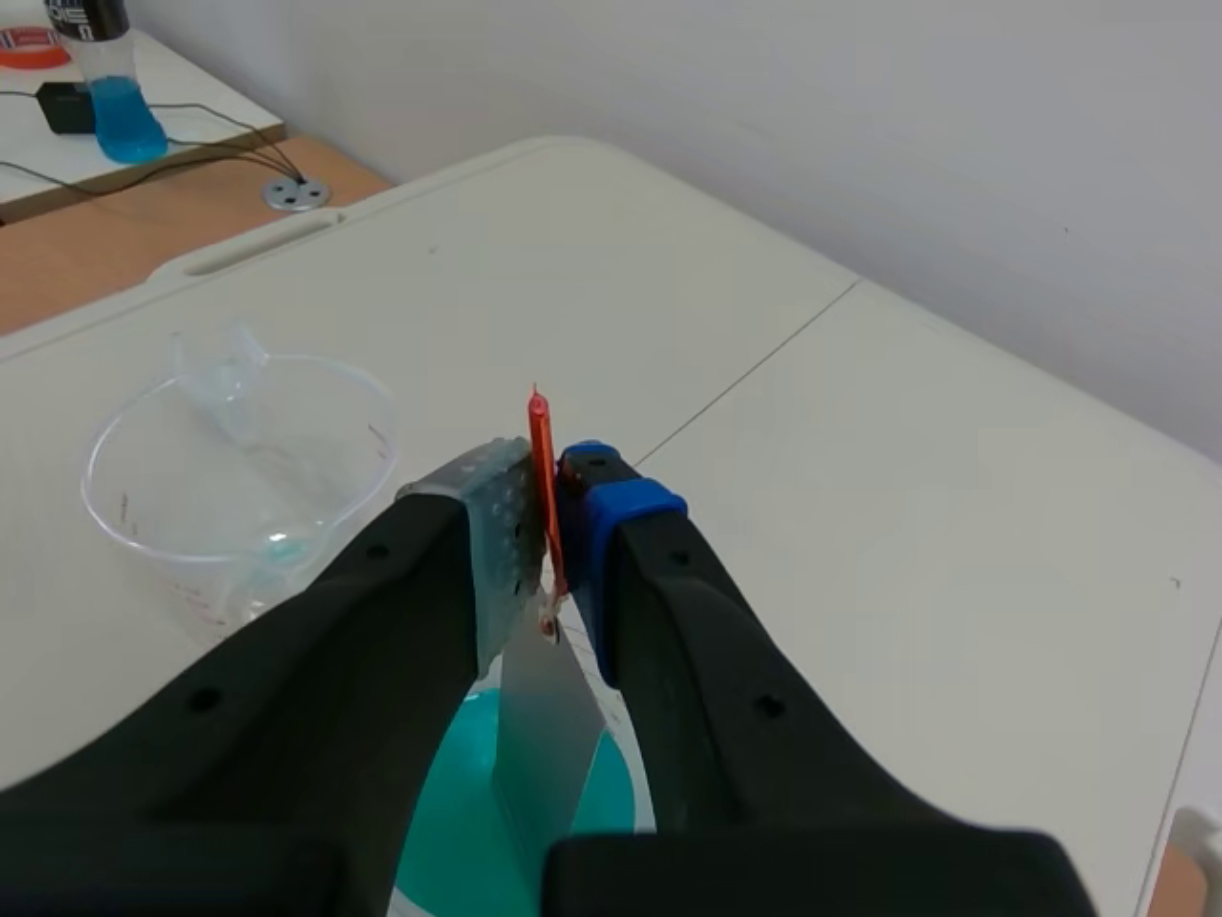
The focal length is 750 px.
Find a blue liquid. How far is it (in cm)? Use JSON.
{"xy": [128, 132], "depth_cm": 84.6}
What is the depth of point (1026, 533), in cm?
38.5
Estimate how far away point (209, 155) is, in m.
0.90
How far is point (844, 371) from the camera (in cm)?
45.2
